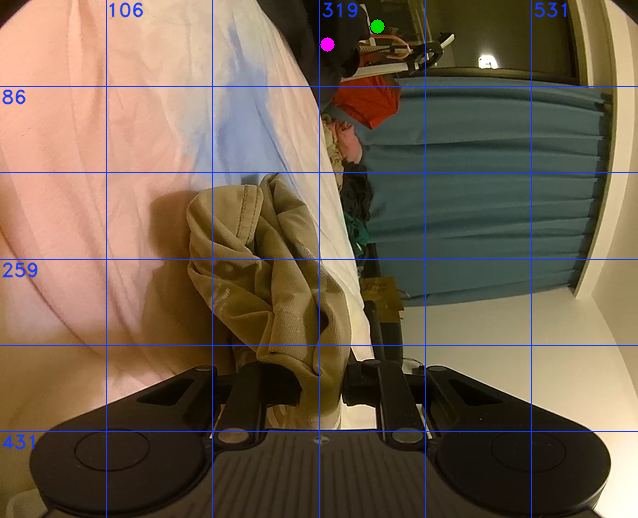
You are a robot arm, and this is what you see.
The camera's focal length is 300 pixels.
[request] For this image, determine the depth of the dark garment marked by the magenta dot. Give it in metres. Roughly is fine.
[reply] 0.35 m.
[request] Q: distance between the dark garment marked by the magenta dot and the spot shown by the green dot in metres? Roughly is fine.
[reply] 1.31 m.
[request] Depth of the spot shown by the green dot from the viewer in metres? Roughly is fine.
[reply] 1.16 m.
